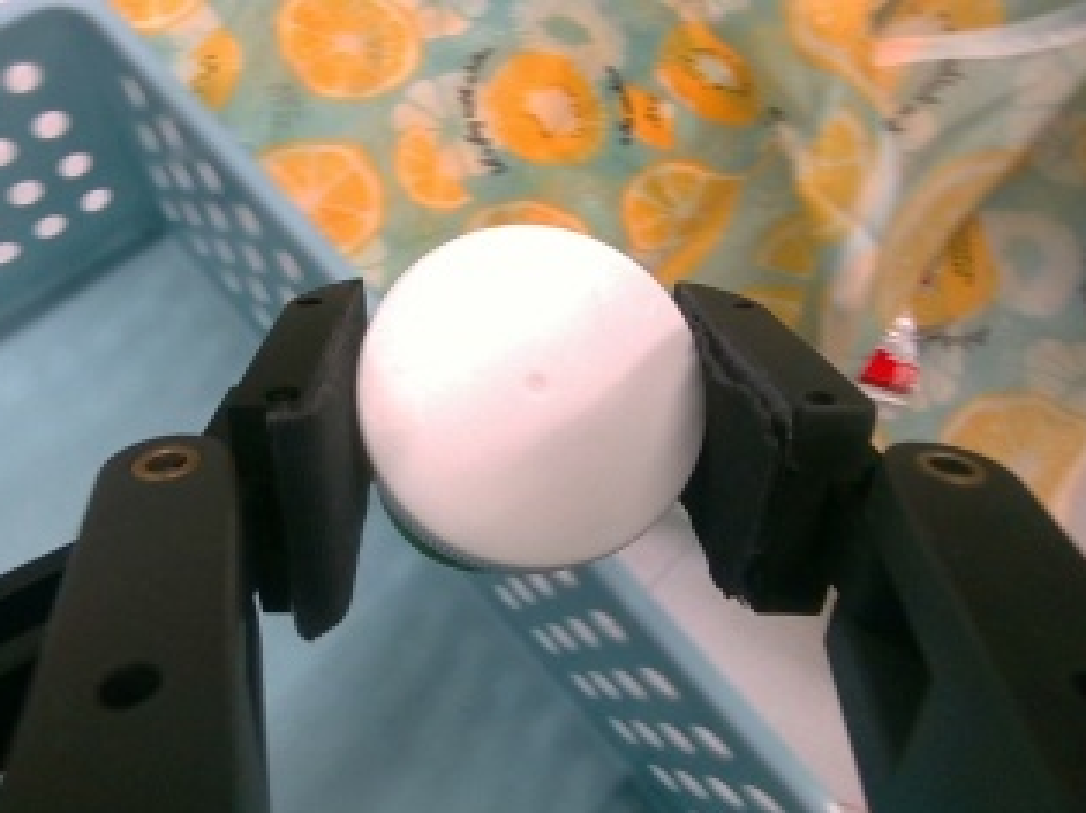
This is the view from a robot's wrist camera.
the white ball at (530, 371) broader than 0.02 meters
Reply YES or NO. YES
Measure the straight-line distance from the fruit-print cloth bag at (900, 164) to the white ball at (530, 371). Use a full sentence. The fruit-print cloth bag at (900, 164) and the white ball at (530, 371) are 0.145 meters apart.
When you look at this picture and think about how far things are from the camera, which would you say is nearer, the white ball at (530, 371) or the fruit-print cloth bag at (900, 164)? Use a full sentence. For the white ball at (530, 371) versus the fruit-print cloth bag at (900, 164), closer to the camera is the white ball.
